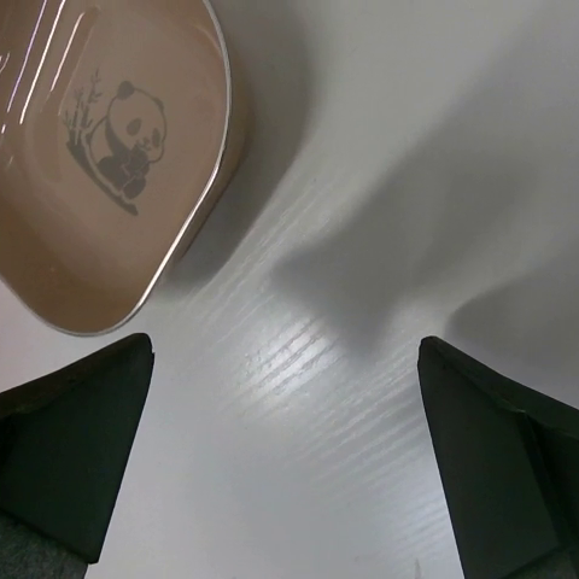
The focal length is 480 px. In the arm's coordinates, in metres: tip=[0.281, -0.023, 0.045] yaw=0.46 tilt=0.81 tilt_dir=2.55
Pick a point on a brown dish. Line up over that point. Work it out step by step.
Brown dish: at (74, 157)
Spot straight below the gripper: (326, 323)
Gap right in the picture ≈ -0.124 m
Gap up in the picture ≈ 0.064 m
Picture right, in the arm's axes = (cos(yaw), sin(yaw)) = (cos(0.46), sin(0.46)) = (0.896, 0.444)
Picture up, in the arm's axes = (-sin(yaw), cos(yaw)) = (-0.444, 0.896)
Move = gap right × picture right + gap up × picture up = -0.124 × (0.896, 0.444) + 0.064 × (-0.444, 0.896) = (-0.140, 0.002) m
Goal = tip + move = (0.281, -0.023) + (-0.140, 0.002) = (0.141, -0.021) m
Length of the move = √((-0.140)² + 0.002²) = 0.140 m
Lined up to begin with (within 0.02 m)? 0.140 ≥ 0.02, so no
